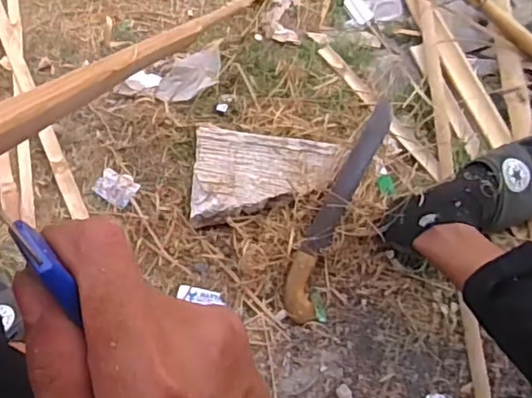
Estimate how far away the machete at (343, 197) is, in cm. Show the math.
Endpoints: (381, 98), (291, 320)
Real size ~ 31.6 cm
Size in pixels = sqrt((381 - 291)**2 + (320 - 98)**2) = 240 px
Focal length ~ 570 px
Distance = focal length * real size / size in pixels = 570 * 31.6 / 240 = 75.0 cm
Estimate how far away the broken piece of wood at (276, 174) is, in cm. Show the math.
Endpoints: (192, 170), (337, 169)
Real size ~ 20.6 cm
Size in pixels = sqrt((337 - 192)**2 + (170 - 169)**2) = 145 px
Distance = focal length * real size / size in pixels = 570 * 20.6 / 145 = 81.0 cm
